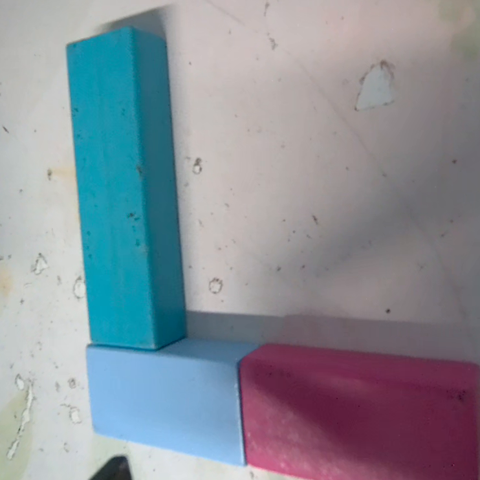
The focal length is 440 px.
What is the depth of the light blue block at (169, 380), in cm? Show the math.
Real span ≈ 3.0 cm
Edge pixels: (162, 449), (173, 343)
Span in pixels = √((173 - 162)² + (449 - 343)²) = 107 px
Distance from the camera = focal length · real span / span in pixels = 440 · 3.0 / 107 = 12.3 cm
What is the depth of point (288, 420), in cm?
11.1
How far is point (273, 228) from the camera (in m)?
0.12
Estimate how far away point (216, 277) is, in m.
0.13
